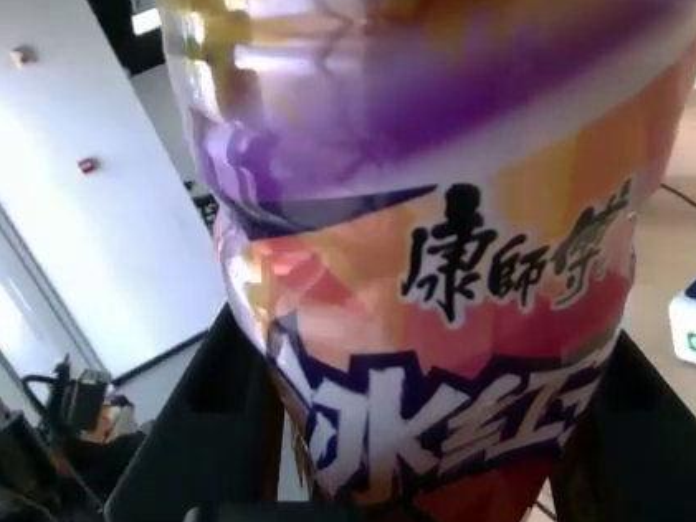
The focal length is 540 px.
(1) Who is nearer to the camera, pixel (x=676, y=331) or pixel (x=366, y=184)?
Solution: pixel (x=366, y=184)
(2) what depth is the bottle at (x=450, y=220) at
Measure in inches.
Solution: around 2.3in
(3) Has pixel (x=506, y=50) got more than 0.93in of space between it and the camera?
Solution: yes
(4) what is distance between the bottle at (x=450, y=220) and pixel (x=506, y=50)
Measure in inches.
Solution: around 0.7in
